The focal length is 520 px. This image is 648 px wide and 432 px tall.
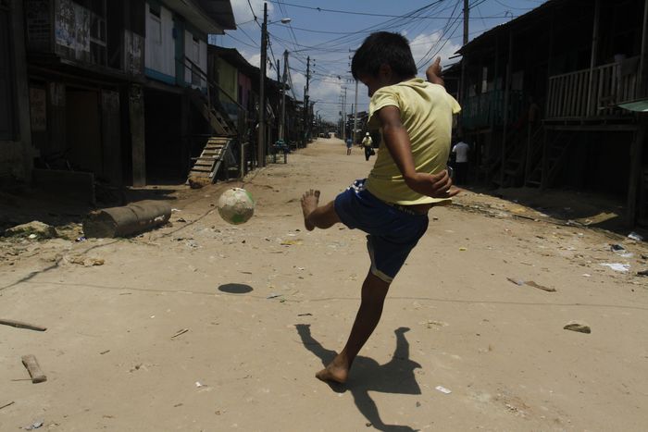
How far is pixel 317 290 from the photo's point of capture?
489 centimetres

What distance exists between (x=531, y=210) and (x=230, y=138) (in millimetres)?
9654

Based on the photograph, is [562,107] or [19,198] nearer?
[19,198]

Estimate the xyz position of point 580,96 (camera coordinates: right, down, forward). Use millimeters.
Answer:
(5903, -2744, 11914)

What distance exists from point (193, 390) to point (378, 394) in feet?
3.32

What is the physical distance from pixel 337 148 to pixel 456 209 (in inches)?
1928

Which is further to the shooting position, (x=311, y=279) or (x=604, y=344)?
(x=311, y=279)

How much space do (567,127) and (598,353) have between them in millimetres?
10023

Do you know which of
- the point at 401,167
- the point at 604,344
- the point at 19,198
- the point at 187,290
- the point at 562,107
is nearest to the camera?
the point at 401,167

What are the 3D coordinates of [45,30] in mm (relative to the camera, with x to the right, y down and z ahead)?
(-5017, -3339, 9352)

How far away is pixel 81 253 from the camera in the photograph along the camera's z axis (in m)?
5.77

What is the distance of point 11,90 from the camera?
9219 mm

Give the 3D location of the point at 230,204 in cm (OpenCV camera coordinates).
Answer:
(-91, -11, 502)

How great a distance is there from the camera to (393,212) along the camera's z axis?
2662 mm

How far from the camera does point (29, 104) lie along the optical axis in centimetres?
982

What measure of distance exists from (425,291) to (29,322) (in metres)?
3.34

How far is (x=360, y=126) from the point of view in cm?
7881

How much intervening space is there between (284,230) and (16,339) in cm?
519

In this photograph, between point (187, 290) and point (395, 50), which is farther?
point (187, 290)

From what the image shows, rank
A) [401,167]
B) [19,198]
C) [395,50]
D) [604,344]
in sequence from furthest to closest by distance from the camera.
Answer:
[19,198] → [604,344] → [395,50] → [401,167]

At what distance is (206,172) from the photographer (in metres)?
15.3

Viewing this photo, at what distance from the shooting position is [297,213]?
1043cm

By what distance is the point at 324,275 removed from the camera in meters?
5.50
